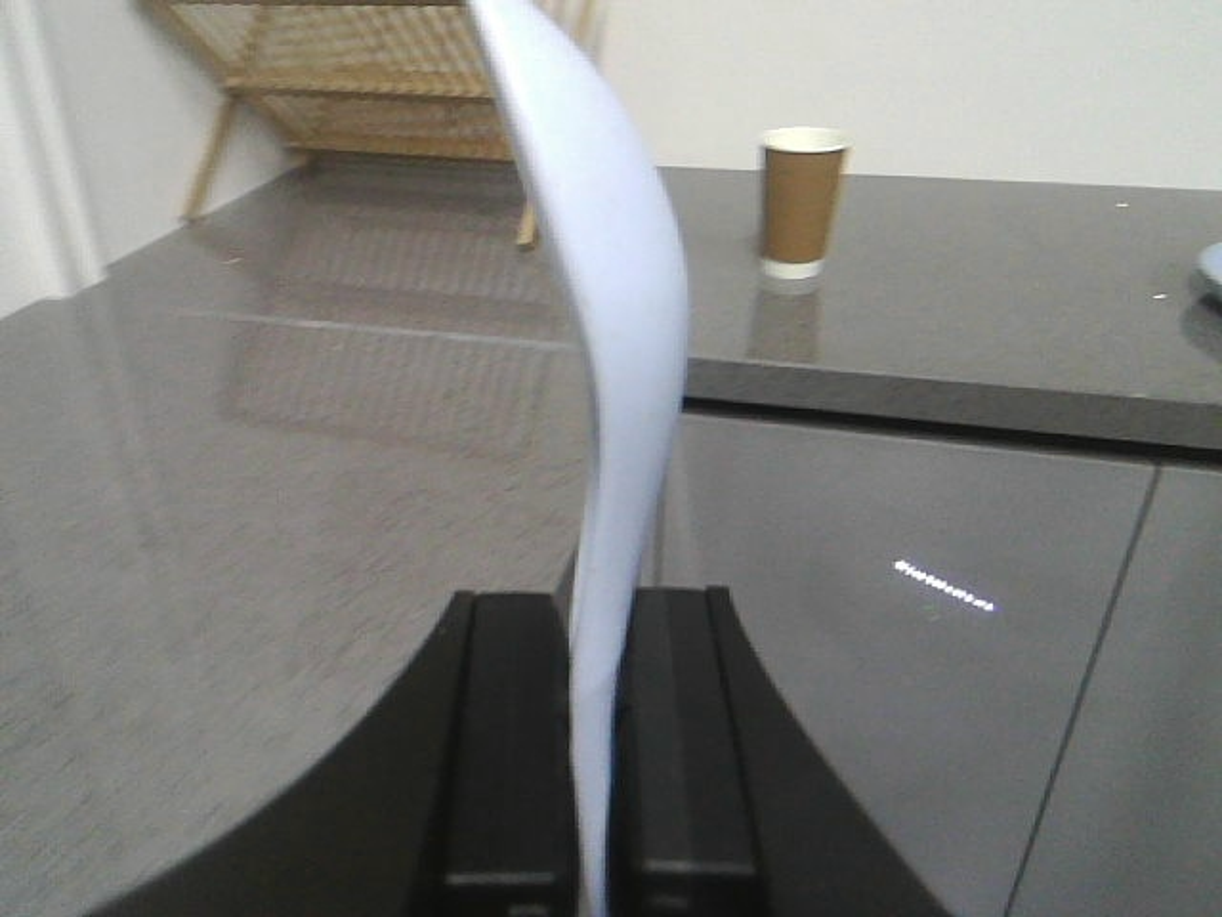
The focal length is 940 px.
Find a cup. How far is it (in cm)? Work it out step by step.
Position in the image: (804, 157)
Edges: (765, 203), (836, 204)
Size in pixels = √((836 - 765)² + (204 - 203)²) = 71 px
Real size ≈ 6.6 cm
Distance = focal length × real size / size in pixels = 940 × 6.6 / 71 = 87.4 cm
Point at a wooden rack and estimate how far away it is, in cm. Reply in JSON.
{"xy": [371, 75], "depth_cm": 110.1}
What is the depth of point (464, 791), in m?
0.09
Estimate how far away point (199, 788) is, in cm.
43.5
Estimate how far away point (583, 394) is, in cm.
77.0
